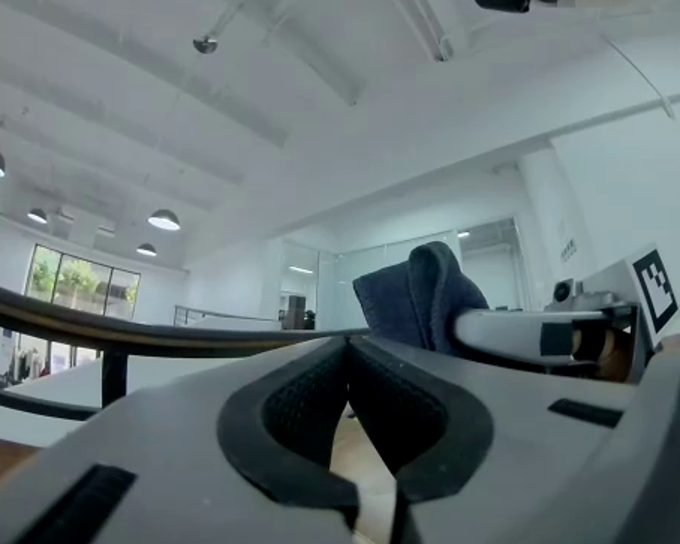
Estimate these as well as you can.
Input: What's farther from the viewpoint: the surface at <499, 129> or the surface at <162, 201>? Answer in a sentence.
Output: Between the surface at <499, 129> and the surface at <162, 201>, the more distant from the lens is the surface at <162, 201>.
Input: So how far away from us is the surface at <252, 117> in this picture? Answer in a sentence.
Output: The camera sees the surface at <252, 117> at a depth of 3.26 meters.
Input: Depth to the surface at <238, 51>, please. Answer in a sentence.
Output: The estimated depth of the surface at <238, 51> from the camera is 2.06 meters.
Input: Can you measure the surface at <255, 59> to the surface at <162, 201>? Answer in a sentence.
Output: The Euclidean distance from the surface at <255, 59> to the surface at <162, 201> measures 4.28 meters.
Input: Looking at this photo, what's the depth of the surface at <457, 189>? Answer in a sentence.
Output: In this image, the depth of the surface at <457, 189> is roughly 4.11 meters.
Input: Can you tell how far the surface at <255, 59> is from the camera? Answer in a sentence.
Output: Judging by eye, the surface at <255, 59> is 2.20 meters from the camera.
